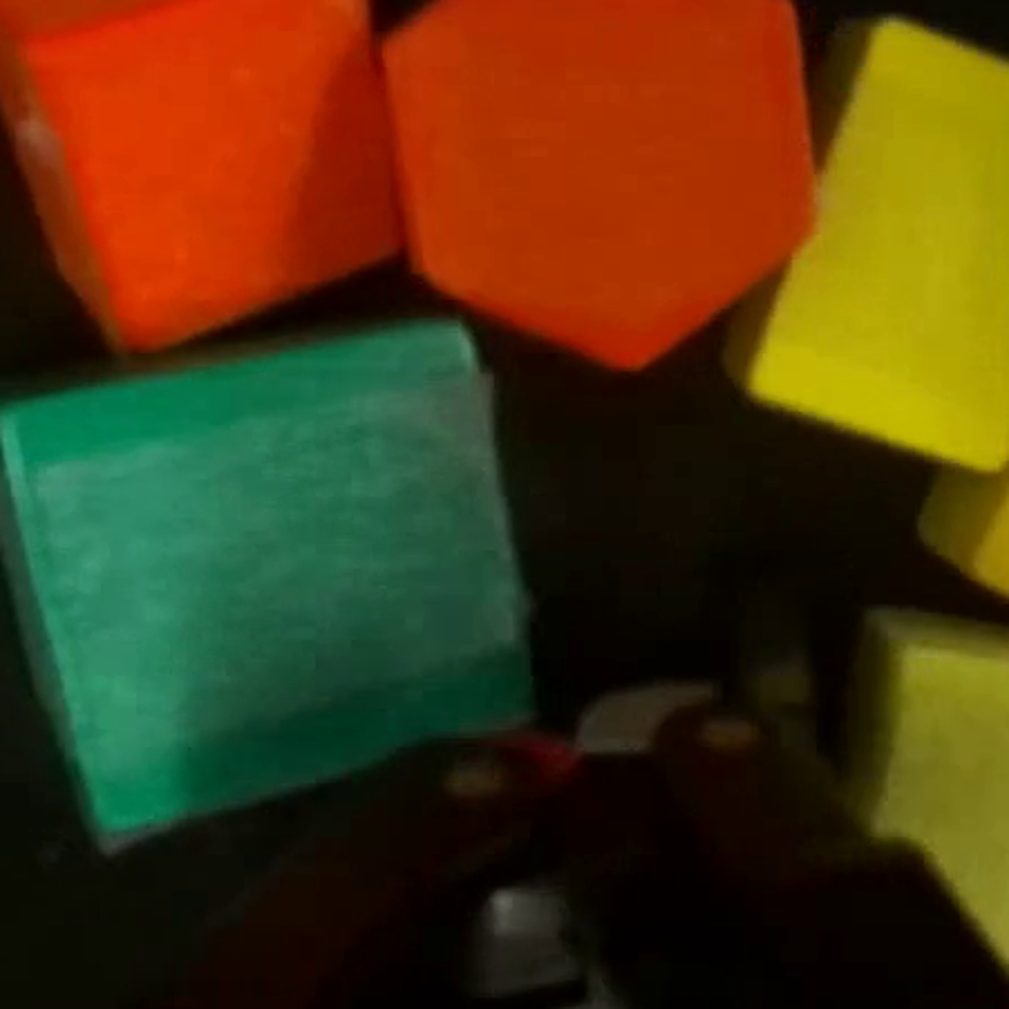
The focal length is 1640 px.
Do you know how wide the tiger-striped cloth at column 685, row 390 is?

Can't see any tiger-striped cloth

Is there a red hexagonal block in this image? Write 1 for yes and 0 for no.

1

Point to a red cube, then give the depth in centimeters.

column 206, row 135, 12.7 cm

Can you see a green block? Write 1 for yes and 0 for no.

1

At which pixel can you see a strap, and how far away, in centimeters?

Not in this picture

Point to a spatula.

Not in the image

